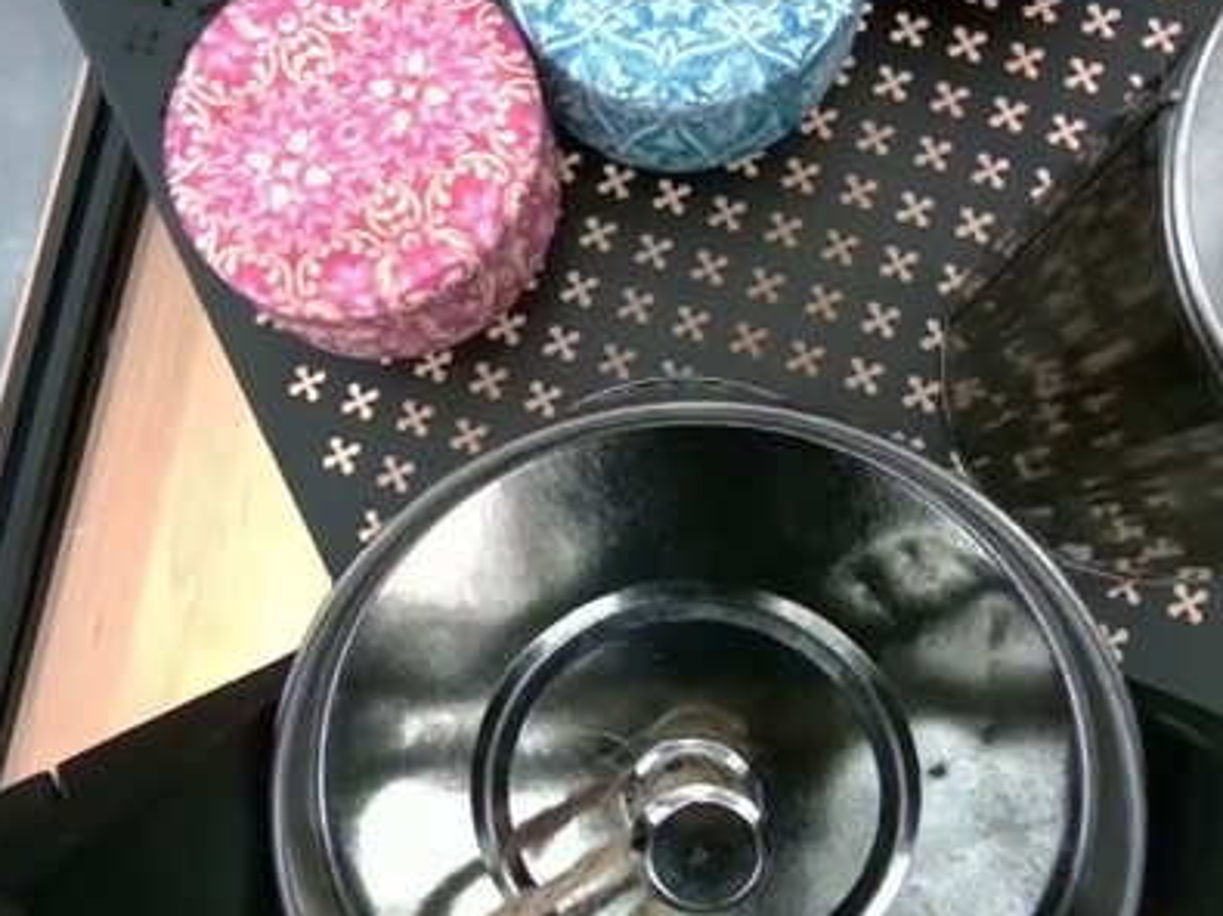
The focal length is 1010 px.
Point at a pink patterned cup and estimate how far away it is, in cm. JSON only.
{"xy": [363, 146], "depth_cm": 15.7}
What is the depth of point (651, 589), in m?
0.088
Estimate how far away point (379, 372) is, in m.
0.195
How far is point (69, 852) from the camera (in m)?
0.062
